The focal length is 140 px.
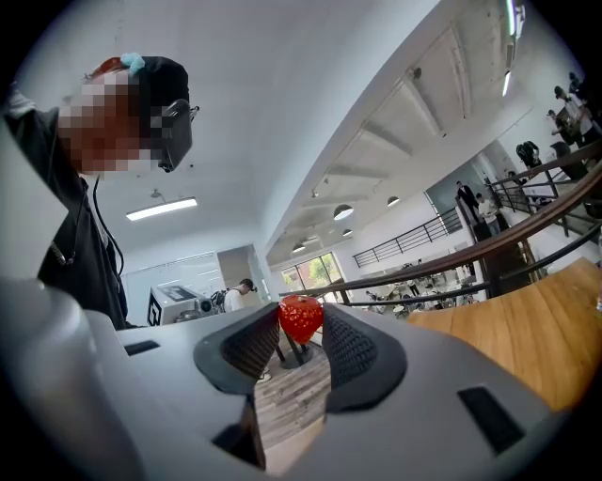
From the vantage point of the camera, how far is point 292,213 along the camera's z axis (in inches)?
84.52

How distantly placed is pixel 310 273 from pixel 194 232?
5875 millimetres

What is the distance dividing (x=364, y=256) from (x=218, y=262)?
7.364 m

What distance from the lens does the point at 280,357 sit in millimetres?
1807

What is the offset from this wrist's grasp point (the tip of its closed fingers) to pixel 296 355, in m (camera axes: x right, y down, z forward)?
(-0.073, 1.627, 1.548)

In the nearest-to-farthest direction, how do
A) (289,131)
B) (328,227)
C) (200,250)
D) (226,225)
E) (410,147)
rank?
(289,131) < (200,250) < (226,225) < (410,147) < (328,227)

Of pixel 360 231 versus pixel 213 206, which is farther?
pixel 360 231

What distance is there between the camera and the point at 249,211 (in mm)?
3497

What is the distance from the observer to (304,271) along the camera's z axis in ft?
24.201

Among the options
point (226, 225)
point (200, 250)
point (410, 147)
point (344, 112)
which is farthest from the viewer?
point (410, 147)

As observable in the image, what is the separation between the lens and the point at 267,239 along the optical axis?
117.22 inches

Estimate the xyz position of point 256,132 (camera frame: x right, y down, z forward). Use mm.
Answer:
(-801, -1799, 2092)

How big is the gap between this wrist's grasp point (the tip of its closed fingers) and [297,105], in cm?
195.1

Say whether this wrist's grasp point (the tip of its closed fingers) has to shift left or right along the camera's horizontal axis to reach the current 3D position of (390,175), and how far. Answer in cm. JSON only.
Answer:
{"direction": "right", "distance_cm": 379.7}

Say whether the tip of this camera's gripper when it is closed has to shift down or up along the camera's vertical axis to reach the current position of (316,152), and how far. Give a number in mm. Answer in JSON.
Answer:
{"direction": "up", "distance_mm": 835}

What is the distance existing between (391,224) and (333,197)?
126.72 inches

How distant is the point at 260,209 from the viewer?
3.118 meters

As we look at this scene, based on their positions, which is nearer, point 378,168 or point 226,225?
point 226,225

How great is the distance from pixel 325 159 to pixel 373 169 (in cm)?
439.9

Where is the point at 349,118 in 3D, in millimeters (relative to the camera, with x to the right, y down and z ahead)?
(360, -902, 879)

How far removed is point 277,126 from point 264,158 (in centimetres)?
66.1

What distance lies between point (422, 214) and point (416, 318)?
6099 millimetres

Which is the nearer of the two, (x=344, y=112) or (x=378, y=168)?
(x=344, y=112)

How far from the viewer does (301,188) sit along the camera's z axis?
5.260 feet

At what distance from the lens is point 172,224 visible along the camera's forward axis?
8.728 feet

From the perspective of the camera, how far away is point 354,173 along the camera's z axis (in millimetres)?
4400

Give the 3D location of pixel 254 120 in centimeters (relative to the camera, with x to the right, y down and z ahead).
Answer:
(-80.0, -193.0, 192.1)
